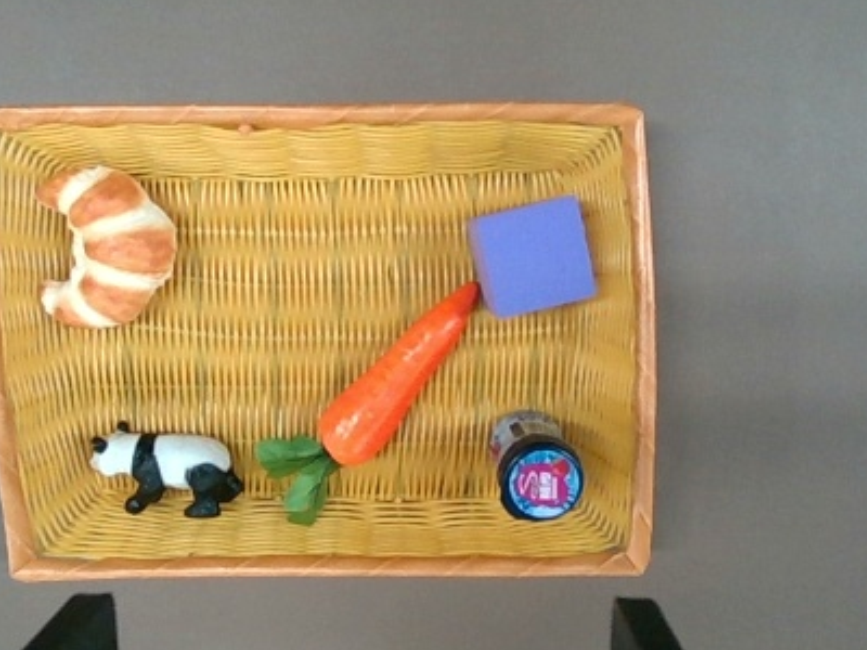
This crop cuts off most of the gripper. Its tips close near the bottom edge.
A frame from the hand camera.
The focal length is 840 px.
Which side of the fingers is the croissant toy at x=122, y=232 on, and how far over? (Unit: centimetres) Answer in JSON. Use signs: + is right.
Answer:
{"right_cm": -16.4}
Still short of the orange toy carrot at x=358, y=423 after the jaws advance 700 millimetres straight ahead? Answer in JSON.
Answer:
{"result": false}
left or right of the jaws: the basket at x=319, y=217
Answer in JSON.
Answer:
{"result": "left"}
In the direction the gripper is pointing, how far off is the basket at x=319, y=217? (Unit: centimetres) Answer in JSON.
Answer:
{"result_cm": 39.0}
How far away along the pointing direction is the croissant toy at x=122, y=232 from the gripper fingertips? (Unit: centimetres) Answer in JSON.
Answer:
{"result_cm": 34.1}
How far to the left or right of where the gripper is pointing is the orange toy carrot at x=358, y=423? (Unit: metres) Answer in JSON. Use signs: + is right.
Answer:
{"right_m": -0.026}
